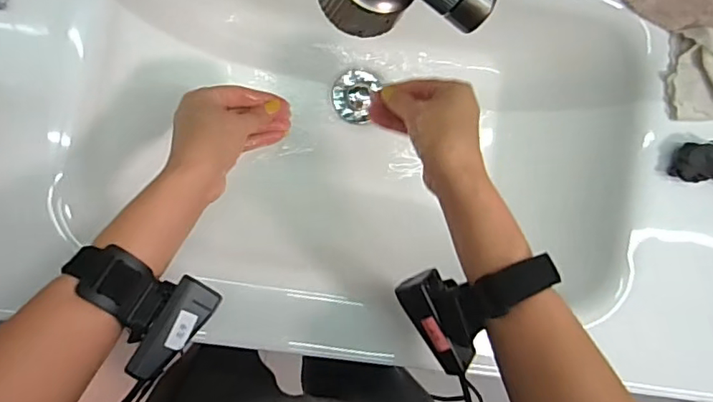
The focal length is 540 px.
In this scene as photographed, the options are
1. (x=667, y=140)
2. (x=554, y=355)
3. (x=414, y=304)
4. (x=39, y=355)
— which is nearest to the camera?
(x=39, y=355)

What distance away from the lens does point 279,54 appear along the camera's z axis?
586 mm

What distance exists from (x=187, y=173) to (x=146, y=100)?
17.1cm

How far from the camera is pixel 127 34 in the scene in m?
0.474

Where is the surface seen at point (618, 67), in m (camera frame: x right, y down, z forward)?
(0.263, -0.136, 0.550)

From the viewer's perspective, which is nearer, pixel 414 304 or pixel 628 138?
pixel 414 304

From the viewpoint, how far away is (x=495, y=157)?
0.632m

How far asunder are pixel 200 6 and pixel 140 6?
6.5 cm

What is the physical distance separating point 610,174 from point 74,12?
0.531 meters

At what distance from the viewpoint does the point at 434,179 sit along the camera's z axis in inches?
16.67

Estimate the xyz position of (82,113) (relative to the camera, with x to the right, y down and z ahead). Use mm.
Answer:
(-241, -78, 461)

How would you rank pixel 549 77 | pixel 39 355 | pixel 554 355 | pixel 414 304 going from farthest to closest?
1. pixel 549 77
2. pixel 414 304
3. pixel 554 355
4. pixel 39 355

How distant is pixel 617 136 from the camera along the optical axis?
558 millimetres

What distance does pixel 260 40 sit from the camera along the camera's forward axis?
573 mm

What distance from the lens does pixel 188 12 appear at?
1.690ft

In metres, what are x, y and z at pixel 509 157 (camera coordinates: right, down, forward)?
(0.173, -0.052, 0.625)

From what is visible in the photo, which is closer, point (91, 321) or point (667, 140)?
point (91, 321)

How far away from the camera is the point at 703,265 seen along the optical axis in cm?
57.7

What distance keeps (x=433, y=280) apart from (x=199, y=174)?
18.7cm

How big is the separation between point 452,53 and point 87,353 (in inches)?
19.00

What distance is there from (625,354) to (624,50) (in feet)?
1.081

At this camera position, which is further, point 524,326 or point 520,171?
point 520,171

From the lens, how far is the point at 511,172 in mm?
625
